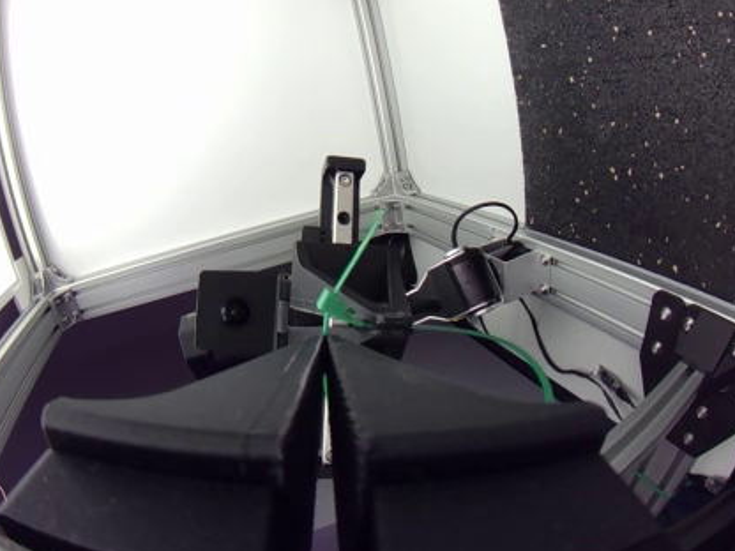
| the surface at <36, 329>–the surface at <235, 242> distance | 16 in |
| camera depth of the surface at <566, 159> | 16 in |
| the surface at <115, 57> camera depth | 21 in |
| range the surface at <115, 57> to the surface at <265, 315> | 26 in |
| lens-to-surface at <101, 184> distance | 24 in |
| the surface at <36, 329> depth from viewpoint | 20 in |
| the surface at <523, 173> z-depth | 19 in |
